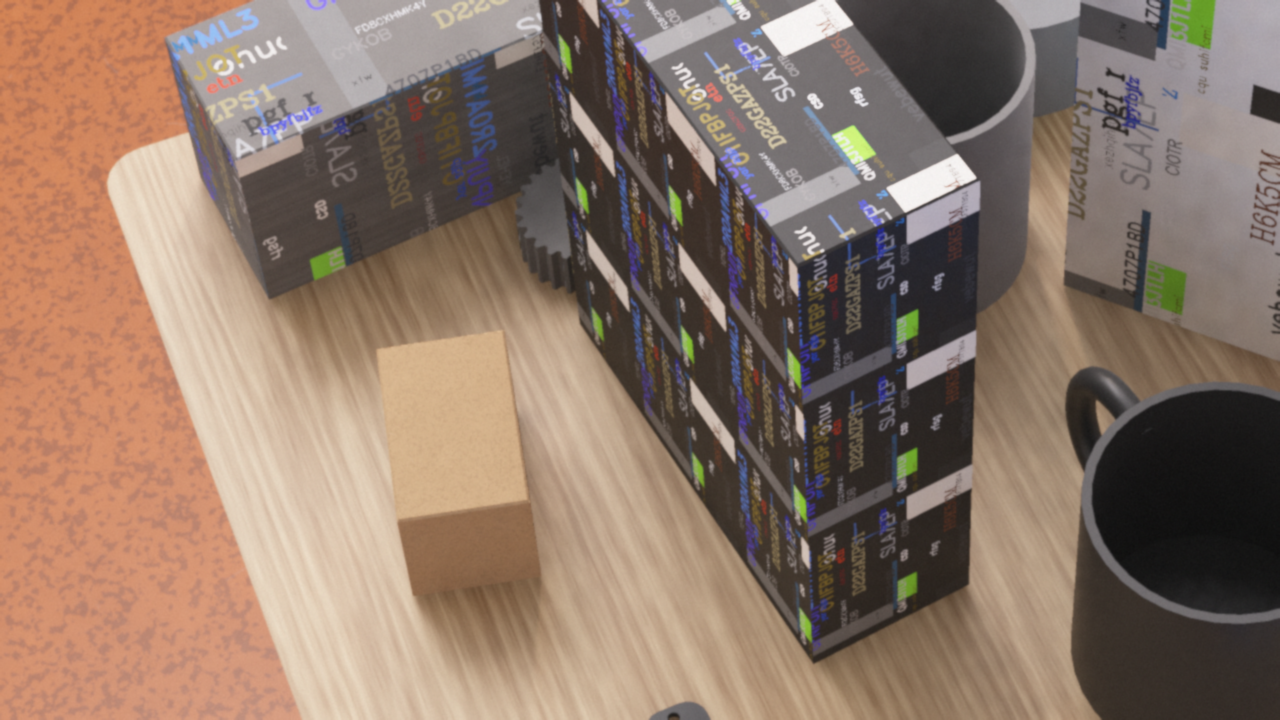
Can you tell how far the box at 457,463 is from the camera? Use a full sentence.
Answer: In camera coordinates, the box at 457,463 has a depth of 1119mm.
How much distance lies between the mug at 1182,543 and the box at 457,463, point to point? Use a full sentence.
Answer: As the crow flies, the mug at 1182,543 to the box at 457,463 is 236mm.
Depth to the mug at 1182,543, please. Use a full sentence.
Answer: The photo places the mug at 1182,543 at a depth of 1133mm.
